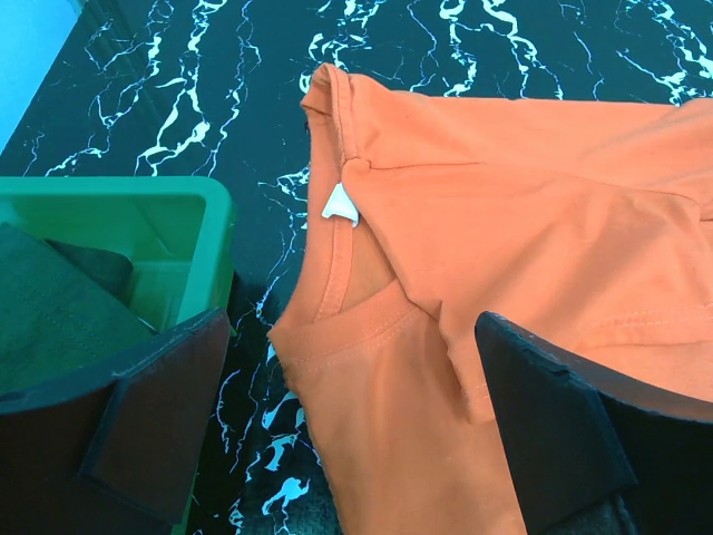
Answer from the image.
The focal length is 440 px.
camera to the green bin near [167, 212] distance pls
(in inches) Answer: 8.5 inches.
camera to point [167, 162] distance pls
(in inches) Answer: 11.7 inches.
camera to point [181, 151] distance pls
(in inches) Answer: 11.9 inches.
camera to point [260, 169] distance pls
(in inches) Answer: 11.5 inches.
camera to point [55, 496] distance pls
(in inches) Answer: 2.7 inches.
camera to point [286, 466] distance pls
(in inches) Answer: 7.9 inches.
